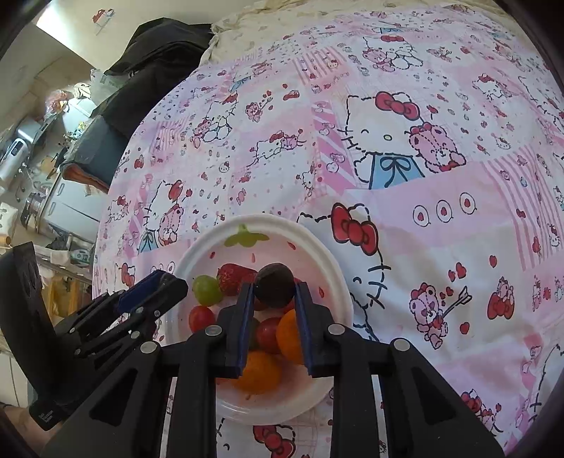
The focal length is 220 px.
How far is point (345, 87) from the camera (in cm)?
22.3
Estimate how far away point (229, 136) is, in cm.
30.4
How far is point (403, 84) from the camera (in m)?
0.179
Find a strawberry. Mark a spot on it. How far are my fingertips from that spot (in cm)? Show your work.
Where the fingertips would meet: pixel (275, 294), depth ~ 12.9 cm
Strawberry: pixel (230, 274), depth ~ 19.4 cm
Ahead = object depth - fingertip depth = 19.4 - 12.9 = 6.5 cm
Right of the fingertips ~ -4.1 cm
Down from the fingertips ~ 0.0 cm
Straight-line distance = sqrt(ahead**2 + right**2 + down**2) = sqrt(6.5**2 + (-4.1)**2 + 0.0**2) = 7.7 cm
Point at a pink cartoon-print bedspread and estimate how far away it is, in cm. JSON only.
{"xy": [408, 135], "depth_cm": 16.0}
